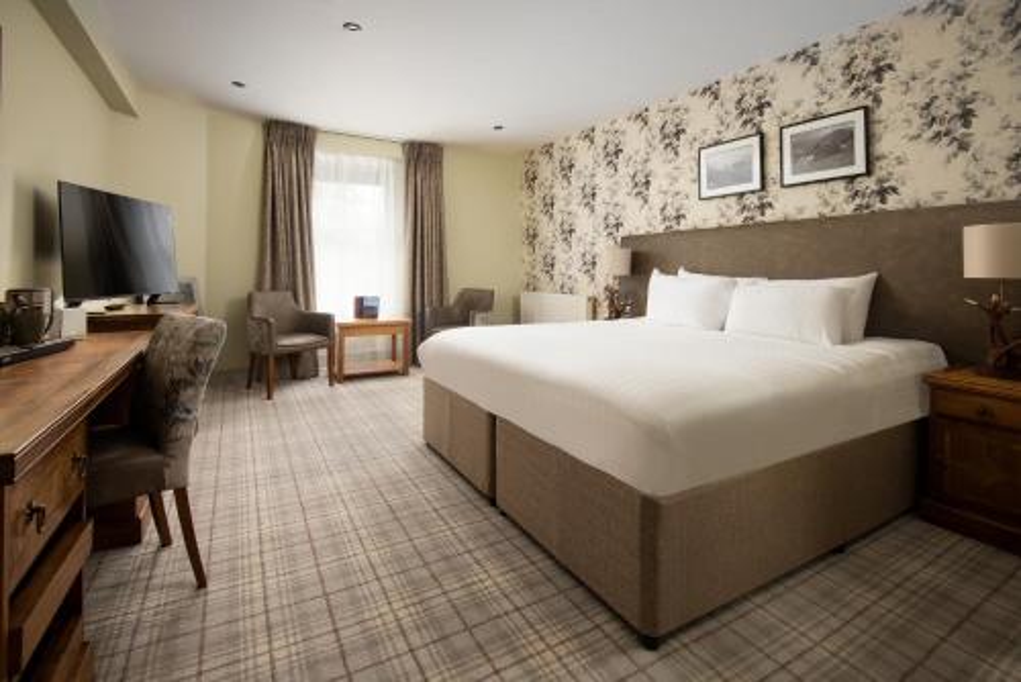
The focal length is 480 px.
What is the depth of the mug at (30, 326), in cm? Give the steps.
Edge pixels: (8, 321), (52, 321)
Real size ~ 15.0 cm
Size in pixels = 52 - 8 = 44 px
Distance from the camera = focal length * real size / size in pixels = 480 * 15.0 / 44 = 163.6 cm
